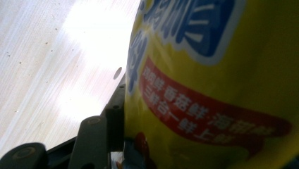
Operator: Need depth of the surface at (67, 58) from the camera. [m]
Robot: 0.196 meters
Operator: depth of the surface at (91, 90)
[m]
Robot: 0.279 meters
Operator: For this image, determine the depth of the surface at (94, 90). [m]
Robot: 0.288 meters
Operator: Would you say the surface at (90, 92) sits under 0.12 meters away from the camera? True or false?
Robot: false
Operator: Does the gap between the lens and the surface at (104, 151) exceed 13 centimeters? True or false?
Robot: false
